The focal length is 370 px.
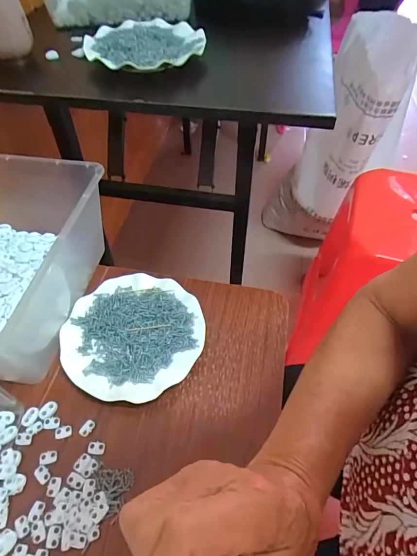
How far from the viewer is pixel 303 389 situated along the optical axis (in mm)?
294

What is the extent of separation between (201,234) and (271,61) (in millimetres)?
379

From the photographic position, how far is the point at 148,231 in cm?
86.0

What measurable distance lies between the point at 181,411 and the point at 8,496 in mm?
198

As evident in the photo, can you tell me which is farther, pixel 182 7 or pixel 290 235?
pixel 290 235

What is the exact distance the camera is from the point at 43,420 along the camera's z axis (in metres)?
0.44

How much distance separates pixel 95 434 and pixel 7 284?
279 millimetres

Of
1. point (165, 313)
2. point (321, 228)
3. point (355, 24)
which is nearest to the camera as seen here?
point (165, 313)

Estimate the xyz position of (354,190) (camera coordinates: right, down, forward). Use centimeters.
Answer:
(34.6, -20.9, 87.8)

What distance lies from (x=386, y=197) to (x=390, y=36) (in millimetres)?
488

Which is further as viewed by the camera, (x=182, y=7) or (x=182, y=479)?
(x=182, y=7)

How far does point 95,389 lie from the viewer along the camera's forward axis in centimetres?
44.5

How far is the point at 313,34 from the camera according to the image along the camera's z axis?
2.318ft

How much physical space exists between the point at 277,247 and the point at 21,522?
3.776 feet

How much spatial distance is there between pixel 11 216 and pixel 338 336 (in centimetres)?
57.5

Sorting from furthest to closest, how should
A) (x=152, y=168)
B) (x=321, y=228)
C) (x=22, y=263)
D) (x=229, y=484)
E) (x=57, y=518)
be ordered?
(x=152, y=168) > (x=321, y=228) > (x=22, y=263) > (x=57, y=518) > (x=229, y=484)

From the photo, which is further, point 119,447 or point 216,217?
point 216,217

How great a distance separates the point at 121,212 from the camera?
816mm

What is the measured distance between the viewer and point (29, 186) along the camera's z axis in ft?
1.93

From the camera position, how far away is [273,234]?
139.9 cm

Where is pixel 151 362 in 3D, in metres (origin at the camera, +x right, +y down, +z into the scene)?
(-0.073, 0.108, 0.471)

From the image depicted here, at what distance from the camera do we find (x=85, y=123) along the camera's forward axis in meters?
0.70

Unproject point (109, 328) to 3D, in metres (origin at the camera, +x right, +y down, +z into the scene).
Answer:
(-0.133, 0.068, 0.497)
